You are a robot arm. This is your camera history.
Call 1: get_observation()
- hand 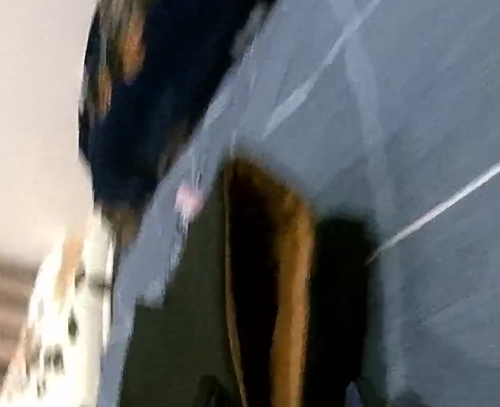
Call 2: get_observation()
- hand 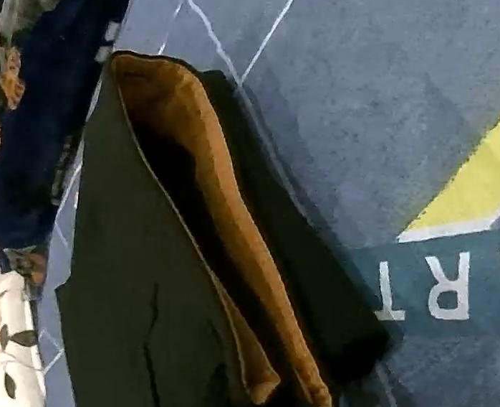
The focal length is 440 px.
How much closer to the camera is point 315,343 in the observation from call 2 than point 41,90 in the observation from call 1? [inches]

22.4

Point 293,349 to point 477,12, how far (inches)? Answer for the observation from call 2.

4.3

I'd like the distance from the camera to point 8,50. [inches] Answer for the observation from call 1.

24.0

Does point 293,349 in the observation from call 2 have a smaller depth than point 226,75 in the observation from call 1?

yes

